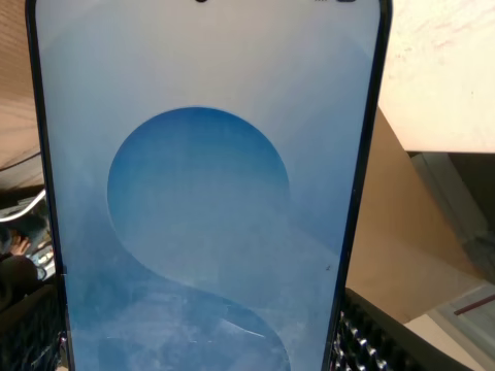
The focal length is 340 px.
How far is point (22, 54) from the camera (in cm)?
23.8
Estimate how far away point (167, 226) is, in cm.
8.4
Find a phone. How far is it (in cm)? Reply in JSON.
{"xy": [205, 96], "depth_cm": 7.4}
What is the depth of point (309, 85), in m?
0.072
